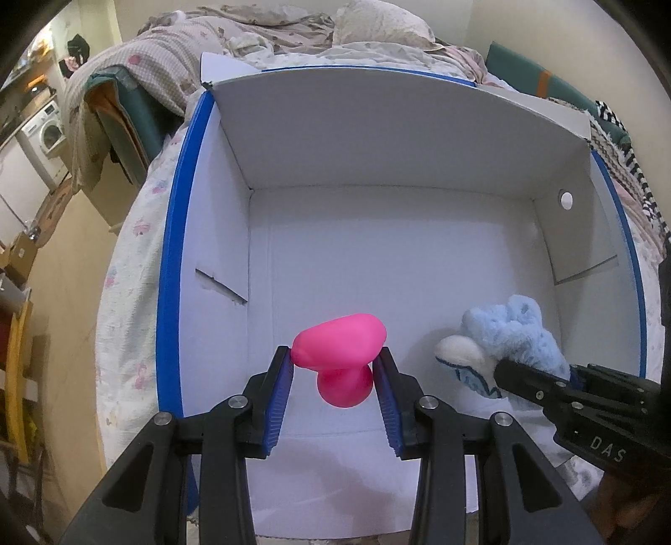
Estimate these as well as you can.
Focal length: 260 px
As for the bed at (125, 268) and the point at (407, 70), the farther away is the point at (407, 70).
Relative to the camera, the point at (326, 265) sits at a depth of 21.2 cm.
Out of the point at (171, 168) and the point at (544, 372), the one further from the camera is the point at (171, 168).
